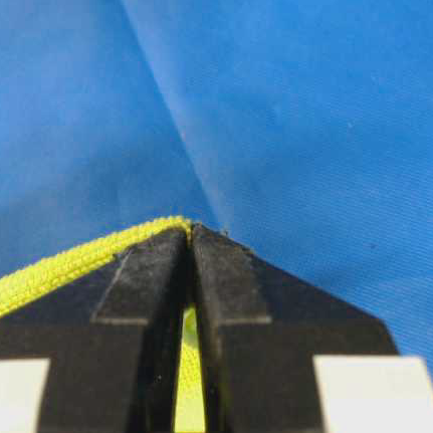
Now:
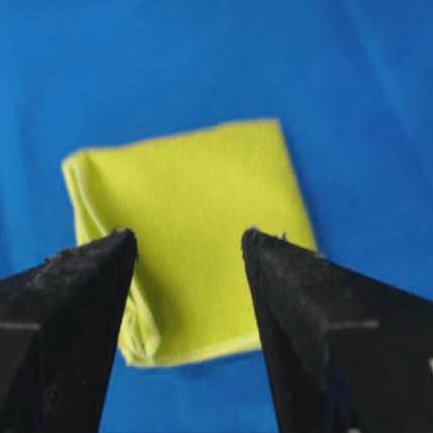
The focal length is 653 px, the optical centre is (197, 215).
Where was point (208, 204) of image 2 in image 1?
out of view
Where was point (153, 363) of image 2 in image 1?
out of view
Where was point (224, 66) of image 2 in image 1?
out of view
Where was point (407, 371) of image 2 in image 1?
on the gripper
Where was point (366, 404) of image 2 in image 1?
on the gripper
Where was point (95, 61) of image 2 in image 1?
out of view
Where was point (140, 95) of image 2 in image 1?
out of view
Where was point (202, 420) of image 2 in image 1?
out of view
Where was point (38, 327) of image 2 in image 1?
on the gripper
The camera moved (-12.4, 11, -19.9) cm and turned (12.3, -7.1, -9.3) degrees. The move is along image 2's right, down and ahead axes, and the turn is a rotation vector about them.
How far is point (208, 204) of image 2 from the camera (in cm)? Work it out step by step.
Match in image 1: out of view, so can't triangulate
Depth ≈ 41.2 cm
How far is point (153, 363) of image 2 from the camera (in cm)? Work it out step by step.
Match in image 1: out of view, so can't triangulate
Depth ≈ 36.5 cm
